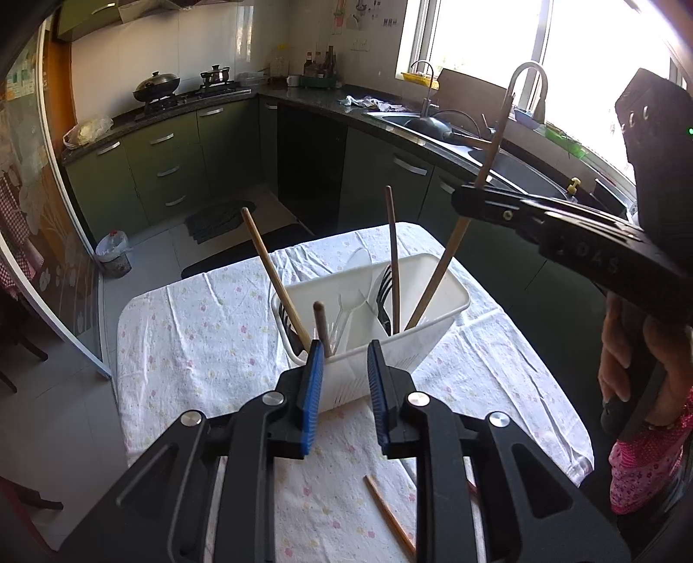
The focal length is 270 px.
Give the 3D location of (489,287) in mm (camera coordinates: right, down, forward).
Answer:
(426, 12, 700)

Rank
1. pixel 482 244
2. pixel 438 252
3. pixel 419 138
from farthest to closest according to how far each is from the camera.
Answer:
pixel 419 138, pixel 482 244, pixel 438 252

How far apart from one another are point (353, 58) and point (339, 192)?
104.6 cm

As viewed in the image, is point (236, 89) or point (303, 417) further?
point (236, 89)

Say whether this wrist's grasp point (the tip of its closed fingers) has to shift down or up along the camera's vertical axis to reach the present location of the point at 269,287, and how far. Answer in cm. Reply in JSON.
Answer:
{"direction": "up", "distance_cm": 2.9}

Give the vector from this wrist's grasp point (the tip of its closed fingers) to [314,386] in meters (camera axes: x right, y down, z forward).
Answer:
(-0.010, 0.001, -0.043)

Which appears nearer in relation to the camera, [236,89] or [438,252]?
[438,252]

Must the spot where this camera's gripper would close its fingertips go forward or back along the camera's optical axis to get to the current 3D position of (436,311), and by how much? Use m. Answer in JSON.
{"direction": "forward", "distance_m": 0.086}

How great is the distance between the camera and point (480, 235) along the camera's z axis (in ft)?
2.157

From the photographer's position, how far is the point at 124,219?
1.213 m

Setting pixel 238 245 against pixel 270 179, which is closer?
pixel 238 245

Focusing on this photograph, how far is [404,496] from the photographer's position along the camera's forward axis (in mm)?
211

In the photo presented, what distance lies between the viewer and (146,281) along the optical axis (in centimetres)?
121.2

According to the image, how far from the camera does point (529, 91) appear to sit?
73.0cm

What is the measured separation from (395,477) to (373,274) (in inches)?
8.56

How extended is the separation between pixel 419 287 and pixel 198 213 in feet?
5.999

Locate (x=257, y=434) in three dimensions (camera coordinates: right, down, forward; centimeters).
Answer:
(-2.3, 4.0, 6.0)

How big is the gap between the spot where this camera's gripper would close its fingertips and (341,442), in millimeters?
180

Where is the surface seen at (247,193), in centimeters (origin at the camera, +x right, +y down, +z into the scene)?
(-70.2, -65.3, 176.3)

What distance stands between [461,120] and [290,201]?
41.84 inches

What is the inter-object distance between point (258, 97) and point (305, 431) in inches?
69.30

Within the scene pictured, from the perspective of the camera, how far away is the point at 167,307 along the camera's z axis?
0.334 metres

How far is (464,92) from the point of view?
0.889m

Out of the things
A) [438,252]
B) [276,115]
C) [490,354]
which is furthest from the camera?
[276,115]

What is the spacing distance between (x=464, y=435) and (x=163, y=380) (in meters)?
0.339

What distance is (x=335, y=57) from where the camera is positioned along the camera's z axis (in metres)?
1.292

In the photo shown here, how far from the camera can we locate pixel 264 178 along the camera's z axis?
170.4 cm
